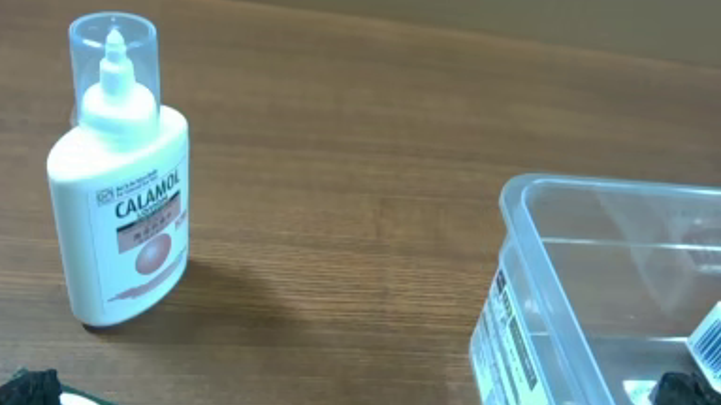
What are the coordinates, in cm, of the white Calamol bottle in a camera-centered frame with axes x forward, y left, z up? -> (22.9, 9.0, 1.1)
